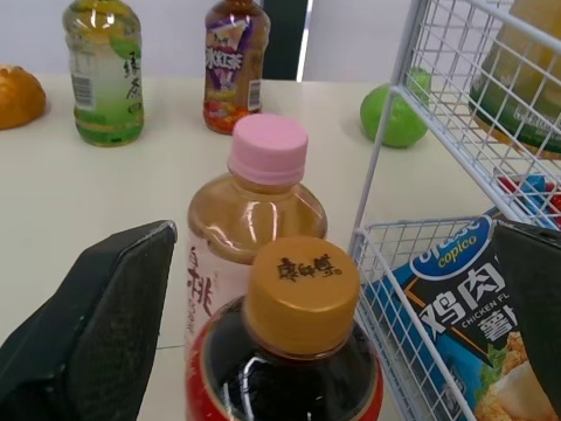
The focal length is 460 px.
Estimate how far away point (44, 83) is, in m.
0.522
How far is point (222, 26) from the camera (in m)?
0.425
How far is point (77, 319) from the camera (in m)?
0.062
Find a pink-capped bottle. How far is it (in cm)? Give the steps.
Pixel: (261, 208)
Edges: (188, 227), (326, 230)
Apparent size = √((326 − 188)² + (230 − 227)²) = 138 px
Actual size ≈ 5.8 cm
Distance from the camera = focal length × actual size ÷ apparent size = 460 × 5.8 ÷ 138 = 19.3 cm
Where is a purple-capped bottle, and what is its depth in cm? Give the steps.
Pixel: (234, 50)
Edges: (205, 50), (265, 51)
Apparent size = √((265 − 205)² + (51 − 50)²) = 60 px
Actual size ≈ 5.7 cm
Distance from the camera = focal length × actual size ÷ apparent size = 460 × 5.7 ÷ 60 = 43.7 cm
